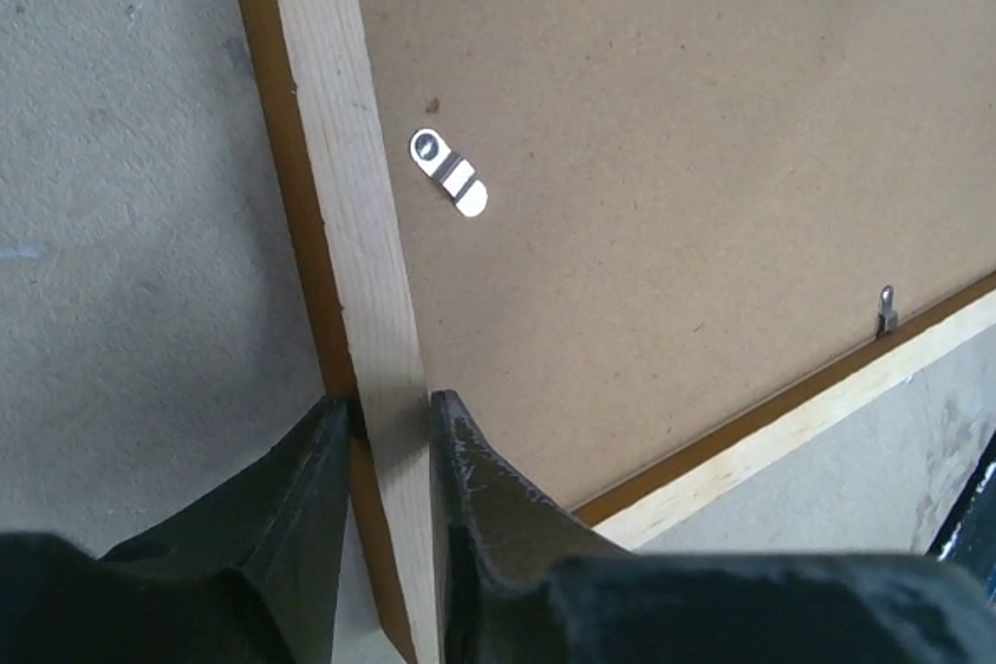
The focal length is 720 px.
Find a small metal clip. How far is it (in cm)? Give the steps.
Location: (441, 161)
Edge pixels: (415, 132), (484, 208)
Size in the image = sqrt((484 - 415)**2 + (208 - 132)**2) = 103 px
Real size ~ 2.3 cm
Distance = focal length * real size / size in the image = 720 * 2.3 / 103 = 16.1 cm
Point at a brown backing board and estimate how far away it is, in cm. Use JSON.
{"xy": [731, 64], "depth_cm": 19.2}
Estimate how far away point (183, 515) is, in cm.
8.3
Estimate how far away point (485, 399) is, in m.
0.17
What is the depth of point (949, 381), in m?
0.31
